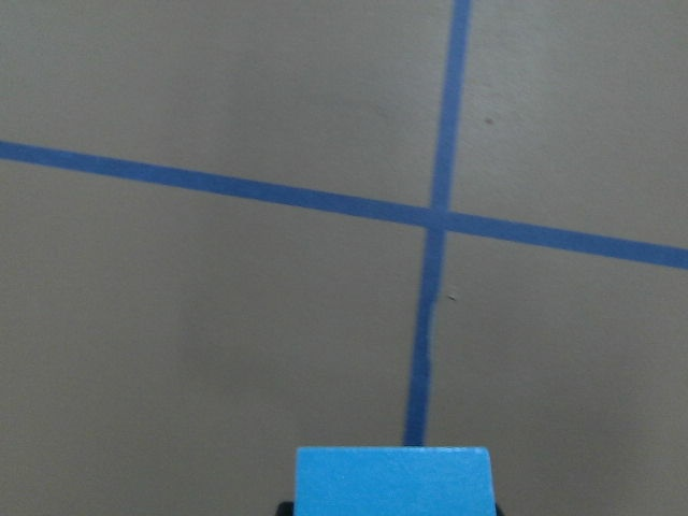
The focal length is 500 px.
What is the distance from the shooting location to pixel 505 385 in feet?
0.782

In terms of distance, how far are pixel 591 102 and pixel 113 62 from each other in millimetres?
267

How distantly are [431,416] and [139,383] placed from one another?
14.5 cm

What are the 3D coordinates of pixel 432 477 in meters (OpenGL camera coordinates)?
(0.023, -0.059, -0.131)

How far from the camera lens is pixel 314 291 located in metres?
0.252

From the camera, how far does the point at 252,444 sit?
0.239 metres

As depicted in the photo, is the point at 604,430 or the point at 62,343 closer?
the point at 604,430

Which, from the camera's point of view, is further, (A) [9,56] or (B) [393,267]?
(A) [9,56]

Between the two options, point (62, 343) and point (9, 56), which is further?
point (9, 56)

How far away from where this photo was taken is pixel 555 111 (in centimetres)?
26.4

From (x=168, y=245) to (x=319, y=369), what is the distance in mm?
103

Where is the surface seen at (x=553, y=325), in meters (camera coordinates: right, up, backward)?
(0.102, -0.034, -0.243)

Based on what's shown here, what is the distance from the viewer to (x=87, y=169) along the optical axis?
0.272 m

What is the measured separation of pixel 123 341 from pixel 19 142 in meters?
0.130

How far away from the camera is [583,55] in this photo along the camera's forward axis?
0.270 metres

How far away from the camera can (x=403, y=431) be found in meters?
0.237

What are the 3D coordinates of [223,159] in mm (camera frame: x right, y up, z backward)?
(-66, 52, -270)

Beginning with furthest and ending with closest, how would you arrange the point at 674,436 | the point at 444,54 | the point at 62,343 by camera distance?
1. the point at 444,54
2. the point at 62,343
3. the point at 674,436

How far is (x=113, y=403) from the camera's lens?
247mm

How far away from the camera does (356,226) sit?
0.847 ft

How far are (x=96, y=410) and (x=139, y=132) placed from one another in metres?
0.148

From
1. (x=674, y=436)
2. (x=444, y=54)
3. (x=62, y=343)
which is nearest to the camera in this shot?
(x=674, y=436)

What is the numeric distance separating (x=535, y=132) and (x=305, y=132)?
4.83 inches
